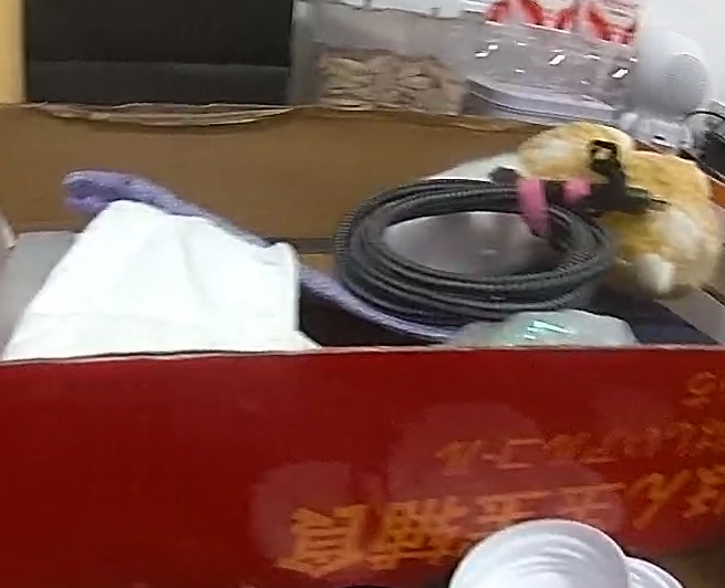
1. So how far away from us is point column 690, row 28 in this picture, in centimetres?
73.7 cm
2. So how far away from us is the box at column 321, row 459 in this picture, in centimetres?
15.7 cm
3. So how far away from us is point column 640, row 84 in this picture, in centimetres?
69.6 cm
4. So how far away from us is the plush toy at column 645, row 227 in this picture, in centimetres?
28.0 cm
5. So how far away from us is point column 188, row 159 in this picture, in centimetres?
35.2 cm
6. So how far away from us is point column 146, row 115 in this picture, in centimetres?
33.9 cm
